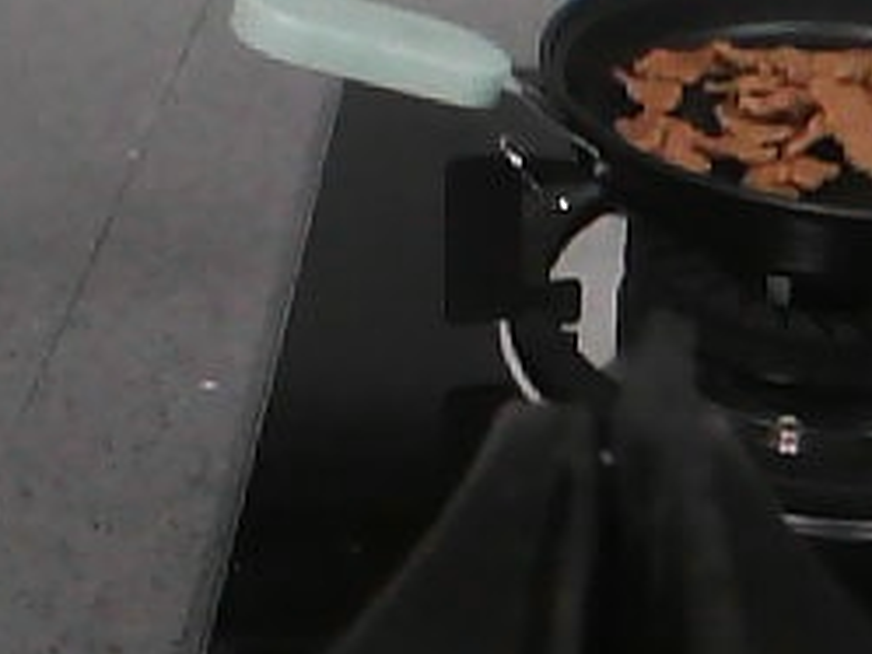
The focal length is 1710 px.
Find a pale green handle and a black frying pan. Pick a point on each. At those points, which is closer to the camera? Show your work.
Pale green handle: at (372, 40), depth ~ 38.2 cm
Black frying pan: at (863, 113), depth ~ 44.3 cm
Compare the depths: 38.2 < 44.3
Closer to the camera: pale green handle
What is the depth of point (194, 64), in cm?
61.6
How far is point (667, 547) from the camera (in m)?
0.099
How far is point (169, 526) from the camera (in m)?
0.401
